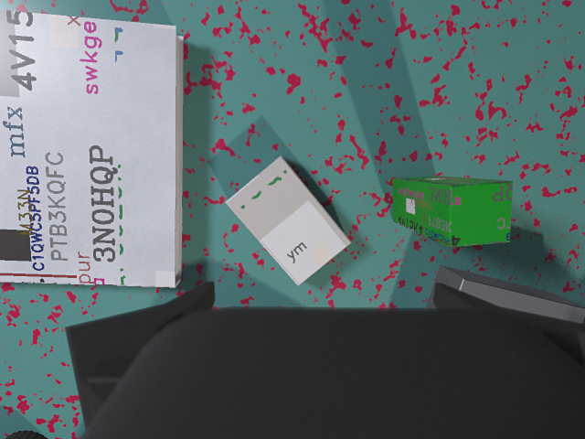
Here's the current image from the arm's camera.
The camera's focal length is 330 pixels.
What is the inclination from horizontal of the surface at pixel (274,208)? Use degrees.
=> 0
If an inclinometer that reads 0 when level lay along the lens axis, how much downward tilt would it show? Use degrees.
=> 80
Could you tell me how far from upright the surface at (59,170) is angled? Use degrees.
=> 90
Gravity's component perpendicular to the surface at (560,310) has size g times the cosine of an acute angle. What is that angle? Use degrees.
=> 0
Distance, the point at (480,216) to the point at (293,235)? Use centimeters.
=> 10
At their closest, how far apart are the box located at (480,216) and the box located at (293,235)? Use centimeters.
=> 3
